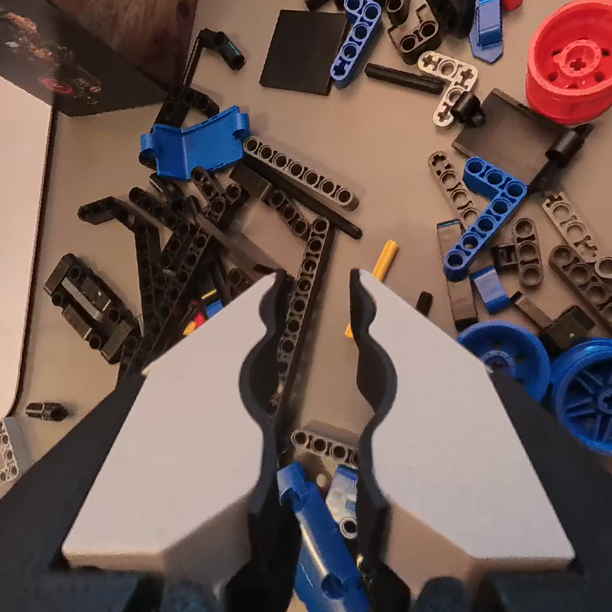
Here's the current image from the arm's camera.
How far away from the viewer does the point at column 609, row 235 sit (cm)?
15.8 cm

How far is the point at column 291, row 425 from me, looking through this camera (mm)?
193 mm

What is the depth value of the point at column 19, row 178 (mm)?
263 mm

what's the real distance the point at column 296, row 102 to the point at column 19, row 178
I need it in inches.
6.2 in

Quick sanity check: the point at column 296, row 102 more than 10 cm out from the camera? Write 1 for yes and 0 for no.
1

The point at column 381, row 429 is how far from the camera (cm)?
8.0 cm

